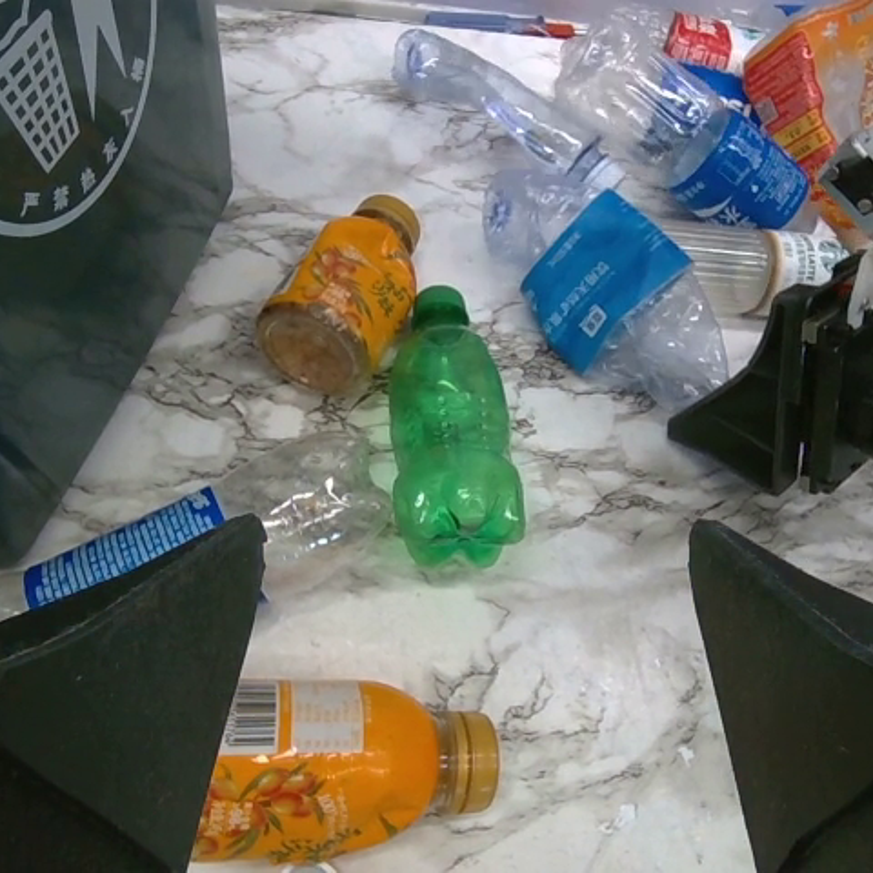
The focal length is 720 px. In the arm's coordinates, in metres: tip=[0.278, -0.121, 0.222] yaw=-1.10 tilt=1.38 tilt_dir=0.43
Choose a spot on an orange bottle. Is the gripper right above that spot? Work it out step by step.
Orange bottle: pixel (330, 768)
Where the gripper would land: (407, 699)
Offset right in the picture ≈ -0.030 m
Offset up in the picture ≈ -0.034 m
Picture right, in the arm's axes = (cos(yaw), sin(yaw)) = (cos(-1.10), sin(-1.10)) = (0.454, -0.891)
Picture up, in the arm's axes = (-sin(yaw), cos(yaw)) = (0.891, 0.454)
Move = offset right * picture right + offset up * picture up = -0.030 * (0.454, -0.891) + (-0.034) * (0.891, 0.454) = (-0.044, 0.011) m
Goal = tip + move = (0.278, -0.121) + (-0.044, 0.011) = (0.234, -0.110) m
Length of the move = sqrt((-0.044)^2 + 0.011^2) = 0.045 m
Lined up (within 0.02 m)? 0.045 >= 0.02, so no
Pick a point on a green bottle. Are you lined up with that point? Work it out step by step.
Green bottle: pixel (459, 486)
Where the gripper would land: (407, 699)
Offset right in the picture ≈ 0.013 m
Offset up in the picture ≈ 0.078 m
Picture right, in the arm's axes = (cos(yaw), sin(yaw)) = (cos(-1.10), sin(-1.10)) = (0.454, -0.891)
Picture up, in the arm's axes = (-sin(yaw), cos(yaw)) = (0.891, 0.454)
Move = offset right * picture right + offset up * picture up = 0.013 * (0.454, -0.891) + 0.078 * (0.891, 0.454) = (0.075, 0.024) m
Goal = tip + move = (0.278, -0.121) + (0.075, 0.024) = (0.353, -0.097) m
Length of the move = sqrt(0.075^2 + 0.024^2) = 0.079 m
Lined up (within 0.02 m)? 0.079 >= 0.02, so no
